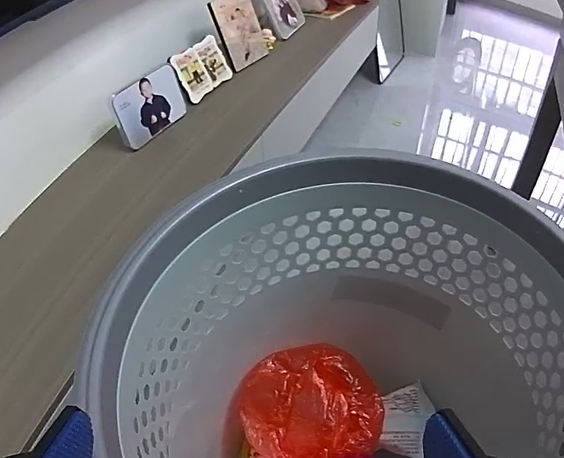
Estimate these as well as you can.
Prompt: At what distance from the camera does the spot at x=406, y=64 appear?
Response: 2.070m

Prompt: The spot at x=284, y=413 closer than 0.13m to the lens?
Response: No

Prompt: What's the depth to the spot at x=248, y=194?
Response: 0.249m

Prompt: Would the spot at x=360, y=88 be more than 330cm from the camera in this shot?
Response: No

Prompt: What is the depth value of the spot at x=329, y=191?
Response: 0.269m

